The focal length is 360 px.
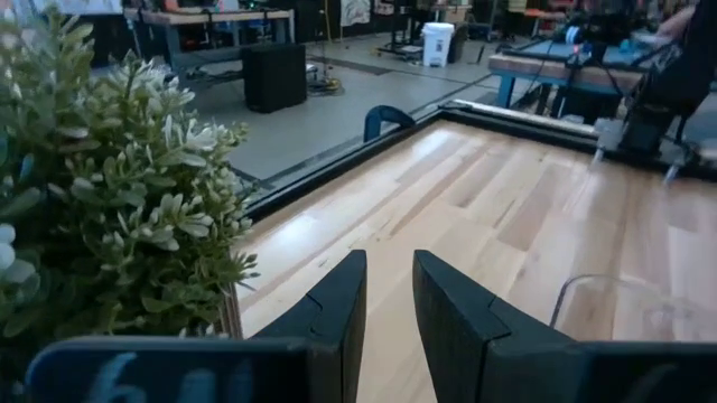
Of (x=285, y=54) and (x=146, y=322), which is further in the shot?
(x=285, y=54)

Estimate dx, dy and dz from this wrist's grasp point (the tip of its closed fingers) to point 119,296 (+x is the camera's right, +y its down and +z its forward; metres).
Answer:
(-0.088, 0.011, 0.007)

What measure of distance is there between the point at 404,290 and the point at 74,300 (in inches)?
10.75

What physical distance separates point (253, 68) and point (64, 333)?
350.3 cm

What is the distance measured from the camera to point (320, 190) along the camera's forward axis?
500 millimetres

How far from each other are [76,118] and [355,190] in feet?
1.28

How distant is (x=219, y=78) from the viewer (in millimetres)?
3411

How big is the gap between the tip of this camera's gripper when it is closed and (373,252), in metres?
0.28

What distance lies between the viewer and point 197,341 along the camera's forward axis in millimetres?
36

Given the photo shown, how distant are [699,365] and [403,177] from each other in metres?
0.51

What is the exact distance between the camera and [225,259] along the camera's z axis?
138 mm

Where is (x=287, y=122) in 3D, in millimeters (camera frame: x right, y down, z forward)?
(-660, -742, 3277)

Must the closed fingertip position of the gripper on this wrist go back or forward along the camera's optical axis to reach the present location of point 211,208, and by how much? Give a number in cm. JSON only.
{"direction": "forward", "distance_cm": 3.5}

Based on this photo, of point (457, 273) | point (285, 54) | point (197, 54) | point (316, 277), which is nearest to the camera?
point (457, 273)

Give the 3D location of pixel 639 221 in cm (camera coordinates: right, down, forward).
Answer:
(36.4, 2.1, 46.9)

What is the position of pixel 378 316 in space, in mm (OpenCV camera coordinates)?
(15, 98, 318)

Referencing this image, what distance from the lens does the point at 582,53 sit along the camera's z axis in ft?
4.86

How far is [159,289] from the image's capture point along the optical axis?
0.407 feet

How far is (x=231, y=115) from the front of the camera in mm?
3353

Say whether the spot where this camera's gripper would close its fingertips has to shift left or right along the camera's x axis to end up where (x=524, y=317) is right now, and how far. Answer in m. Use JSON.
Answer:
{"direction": "right", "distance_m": 0.020}

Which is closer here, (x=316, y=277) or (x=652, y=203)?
(x=316, y=277)

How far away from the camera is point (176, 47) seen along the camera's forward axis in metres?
2.91

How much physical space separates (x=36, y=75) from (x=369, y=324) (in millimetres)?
265

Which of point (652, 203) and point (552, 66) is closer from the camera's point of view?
point (652, 203)

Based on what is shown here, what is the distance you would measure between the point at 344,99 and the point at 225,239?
4.00 meters

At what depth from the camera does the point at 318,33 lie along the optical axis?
498.0cm

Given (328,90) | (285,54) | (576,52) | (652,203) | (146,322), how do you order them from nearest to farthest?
(146,322), (652,203), (576,52), (285,54), (328,90)
